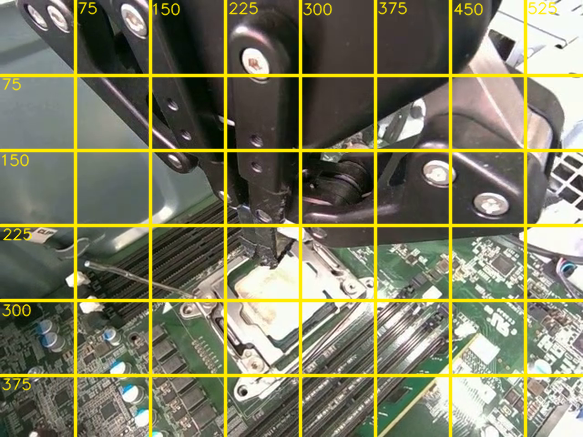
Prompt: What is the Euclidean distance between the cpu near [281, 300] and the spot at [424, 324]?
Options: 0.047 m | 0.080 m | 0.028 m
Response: 0.080 m

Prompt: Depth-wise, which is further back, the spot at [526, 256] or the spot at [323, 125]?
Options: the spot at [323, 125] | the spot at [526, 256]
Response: the spot at [526, 256]

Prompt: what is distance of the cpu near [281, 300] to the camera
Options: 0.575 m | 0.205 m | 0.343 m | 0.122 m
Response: 0.205 m

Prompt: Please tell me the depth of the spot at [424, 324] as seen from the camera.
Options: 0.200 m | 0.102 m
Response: 0.200 m

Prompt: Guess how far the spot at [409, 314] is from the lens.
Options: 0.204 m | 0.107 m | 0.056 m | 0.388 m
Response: 0.204 m

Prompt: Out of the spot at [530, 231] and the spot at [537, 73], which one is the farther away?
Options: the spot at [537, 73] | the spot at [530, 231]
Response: the spot at [530, 231]

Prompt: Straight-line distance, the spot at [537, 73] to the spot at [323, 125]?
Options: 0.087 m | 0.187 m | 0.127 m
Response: 0.187 m

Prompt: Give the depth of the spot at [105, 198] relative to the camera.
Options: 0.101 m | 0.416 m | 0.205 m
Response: 0.205 m

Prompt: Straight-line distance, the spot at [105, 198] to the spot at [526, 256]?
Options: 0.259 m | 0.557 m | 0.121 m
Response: 0.259 m

